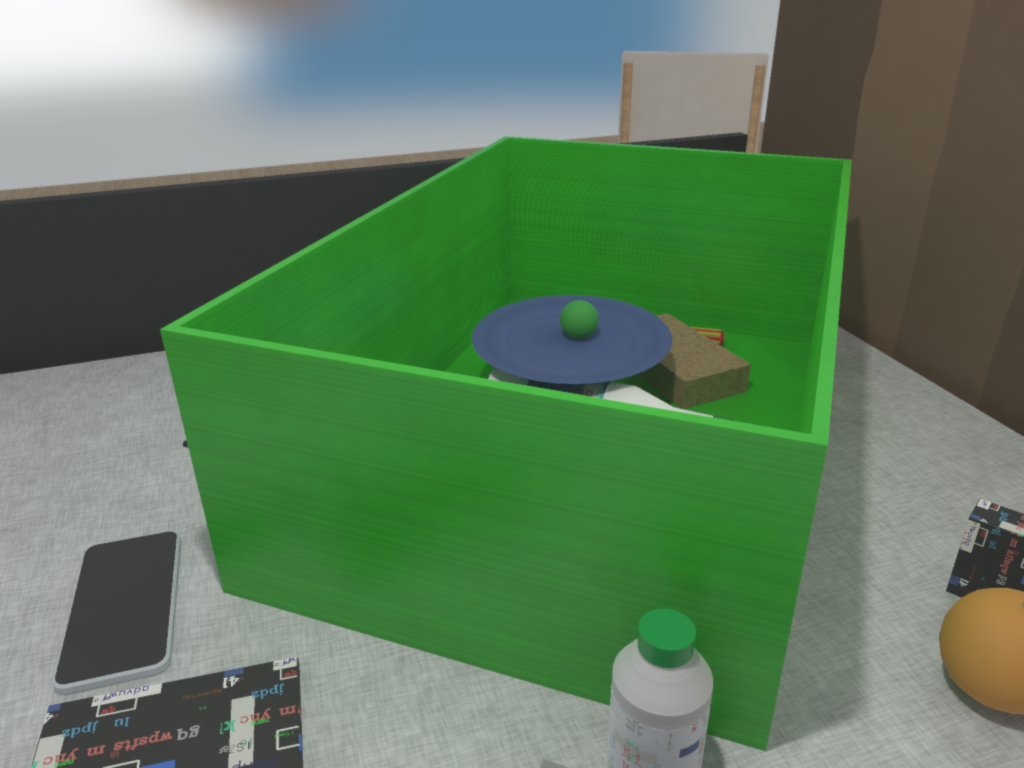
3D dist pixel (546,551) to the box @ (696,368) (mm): 424
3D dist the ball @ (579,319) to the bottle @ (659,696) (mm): 457
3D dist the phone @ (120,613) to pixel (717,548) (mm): 430
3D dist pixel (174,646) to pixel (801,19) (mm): 989
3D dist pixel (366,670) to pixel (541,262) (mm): 631
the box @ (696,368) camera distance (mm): 858
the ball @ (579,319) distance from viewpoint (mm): 826
